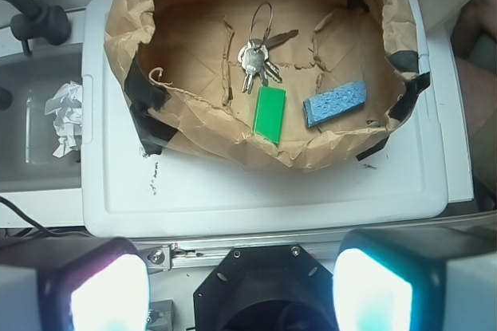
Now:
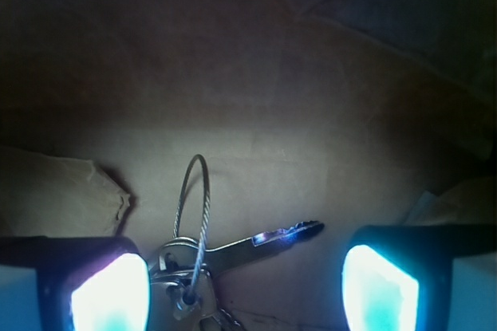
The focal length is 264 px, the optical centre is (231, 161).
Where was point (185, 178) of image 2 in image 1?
[251, 23]
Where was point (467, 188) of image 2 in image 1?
[341, 13]
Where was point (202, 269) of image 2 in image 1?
[262, 46]
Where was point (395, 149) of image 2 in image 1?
[319, 7]
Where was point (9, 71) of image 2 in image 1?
out of view
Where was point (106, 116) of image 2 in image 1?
[219, 4]
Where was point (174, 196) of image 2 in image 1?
[248, 29]
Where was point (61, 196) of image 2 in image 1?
[205, 34]
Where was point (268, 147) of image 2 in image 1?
[278, 11]
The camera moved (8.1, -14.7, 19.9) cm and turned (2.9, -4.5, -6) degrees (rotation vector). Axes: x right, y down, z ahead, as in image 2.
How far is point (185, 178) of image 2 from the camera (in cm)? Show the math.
Match in image 1: (251, 23)
Lens distortion: small
With the camera's turn undone = (251, 23) rotated by (-2.9, 4.5, 6) degrees = (285, 42)
Shift in y = 42 − 178 = -136 px
Pixels from centre = 42 − 161 = -119 px
Depth = (focal length × move down − pixels from centre × move ahead) ÷ shift = (264 × (-14.7) − (-119) × 19.9) ÷ (-136) = (-3880.8 − (-2368.1)) ÷ (-136) = -1512.7 ÷ (-136) = 11.1 cm
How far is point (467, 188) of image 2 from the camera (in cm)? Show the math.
Match in image 1: (341, 13)
Lens distortion: too large to triangulate
Estimated depth ≈ 8.4 cm
